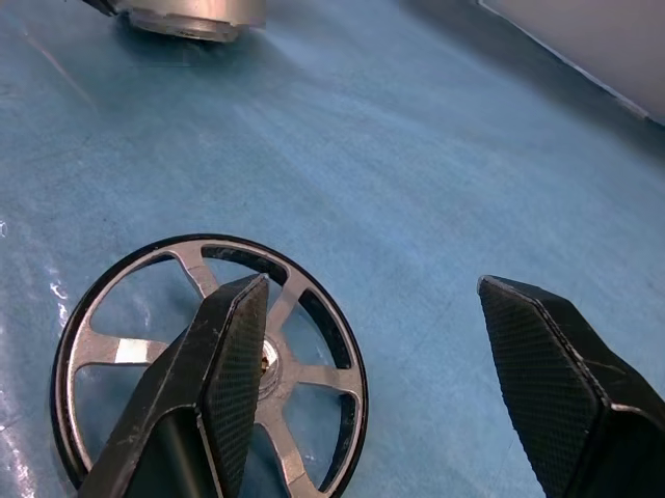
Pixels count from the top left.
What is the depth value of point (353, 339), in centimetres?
13.9 centimetres from the camera.

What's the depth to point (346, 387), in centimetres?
It's 12.9 centimetres away.

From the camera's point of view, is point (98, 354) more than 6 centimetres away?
Yes.

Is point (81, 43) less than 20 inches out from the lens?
Yes.

